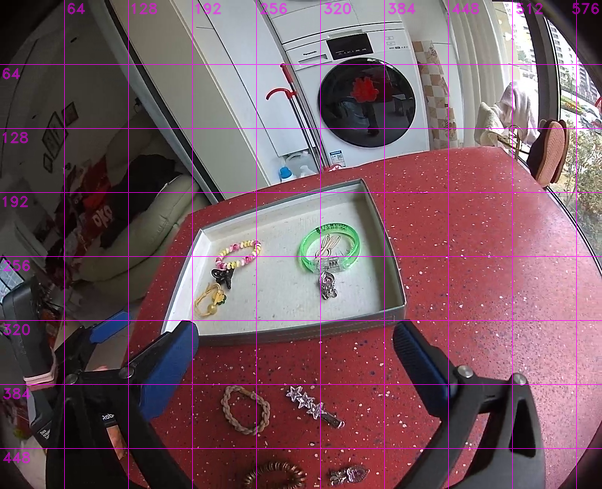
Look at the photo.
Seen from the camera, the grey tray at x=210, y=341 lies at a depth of 24.1 cm.
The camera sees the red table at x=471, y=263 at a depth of 20.4 cm.
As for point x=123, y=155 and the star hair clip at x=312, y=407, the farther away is point x=123, y=155.
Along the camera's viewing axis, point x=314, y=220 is 34.0 cm out.
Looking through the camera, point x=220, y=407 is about 20.5 cm away.
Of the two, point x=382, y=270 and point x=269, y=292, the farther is point x=269, y=292.
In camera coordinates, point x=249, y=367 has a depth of 22.9 cm.
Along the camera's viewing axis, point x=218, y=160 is 95.6 cm out.
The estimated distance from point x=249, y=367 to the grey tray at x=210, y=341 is 5.3 cm.
